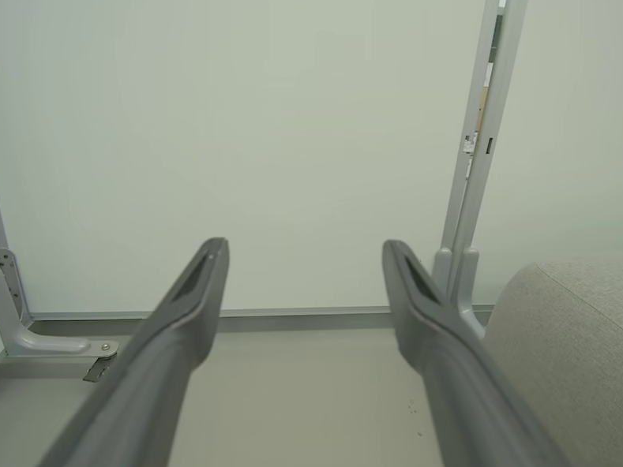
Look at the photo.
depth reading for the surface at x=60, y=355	0.735 m.
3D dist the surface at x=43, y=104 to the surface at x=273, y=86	0.425 m.
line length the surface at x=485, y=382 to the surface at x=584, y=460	0.585 m.
